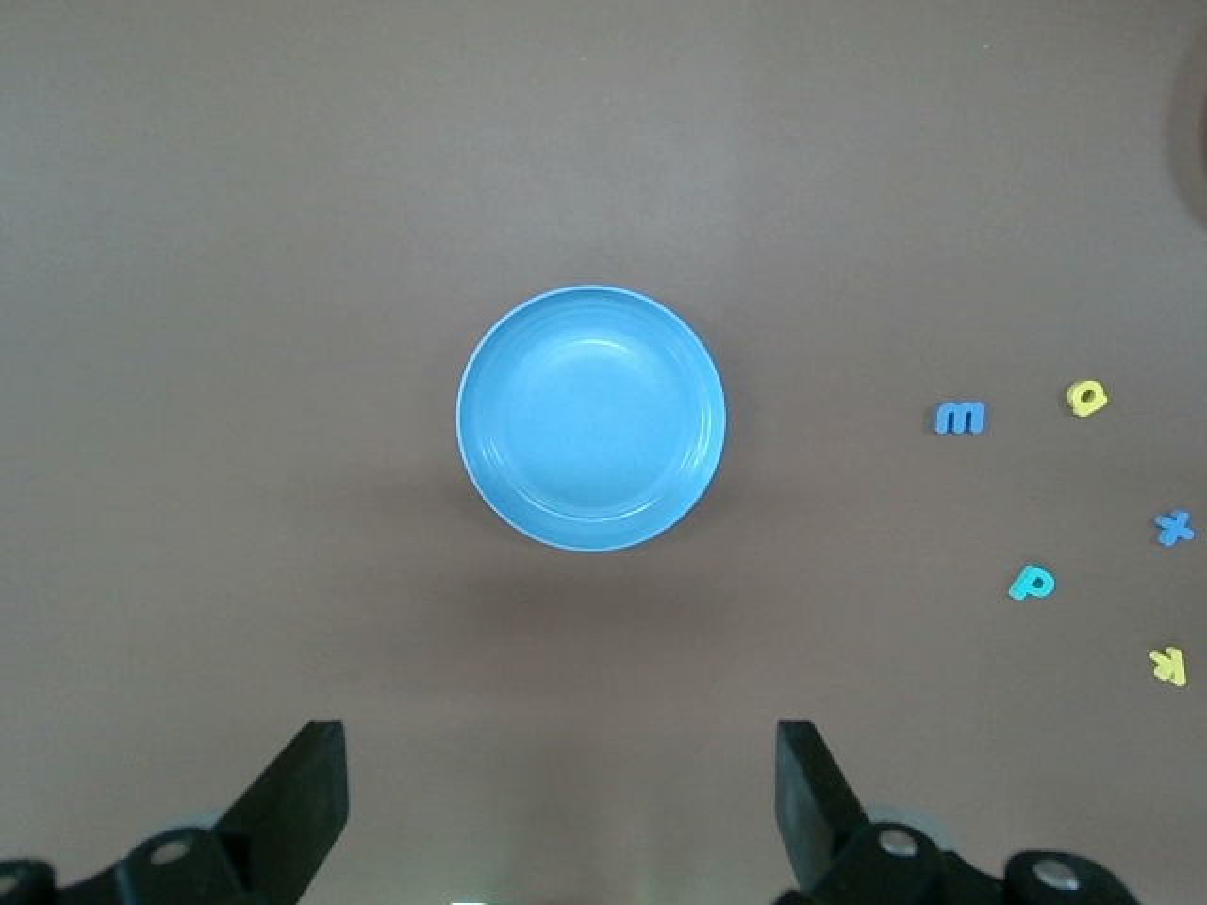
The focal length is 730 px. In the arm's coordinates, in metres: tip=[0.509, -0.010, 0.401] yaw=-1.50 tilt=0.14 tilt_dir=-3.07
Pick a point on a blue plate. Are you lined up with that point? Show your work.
Blue plate: pixel (593, 400)
Where the gripper would land: (595, 425)
Error right in the image: about -0.002 m
Error up in the image: about 0.019 m
Image right, in the arm's axes = (cos(yaw), sin(yaw)) = (cos(-1.50), sin(-1.50)) = (0.071, -0.997)
Image up, in the arm's axes = (-sin(yaw), cos(yaw)) = (0.997, 0.071)
Move = error right * image right + error up * image up = -0.002 * (0.071, -0.997) + 0.019 * (0.997, 0.071) = (0.019, 0.003) m
Target = tip + move = (0.509, -0.010) + (0.019, 0.003) = (0.528, -0.007) m
Length of the move = sqrt(0.019^2 + 0.003^2) = 0.019 m
Lined up (within 0.02 m)? 0.019 < 0.02, so yes
